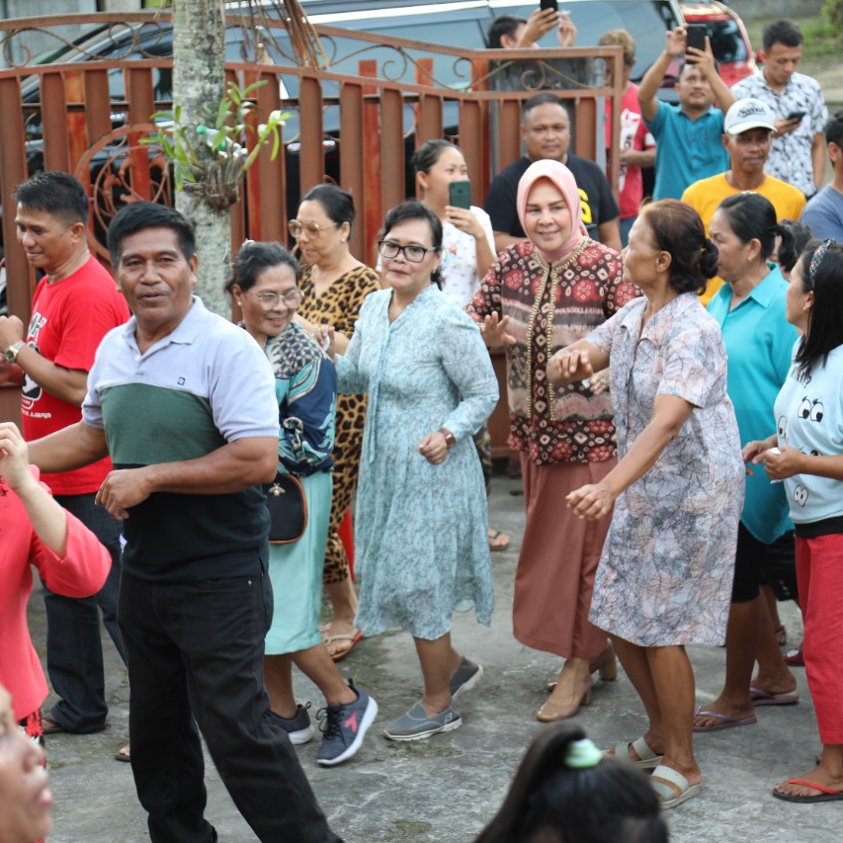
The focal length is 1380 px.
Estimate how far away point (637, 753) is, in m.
4.67
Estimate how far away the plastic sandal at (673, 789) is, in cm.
439.1
